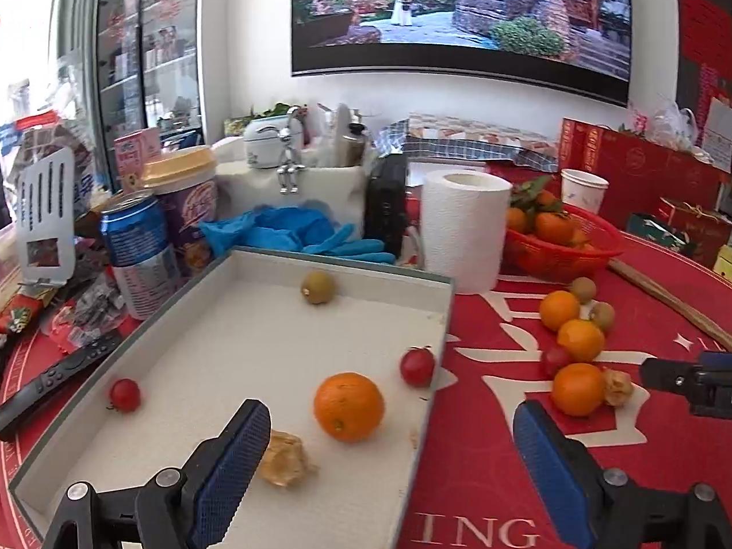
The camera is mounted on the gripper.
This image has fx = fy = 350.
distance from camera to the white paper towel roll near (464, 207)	11 inches
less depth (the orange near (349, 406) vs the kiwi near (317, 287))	the orange
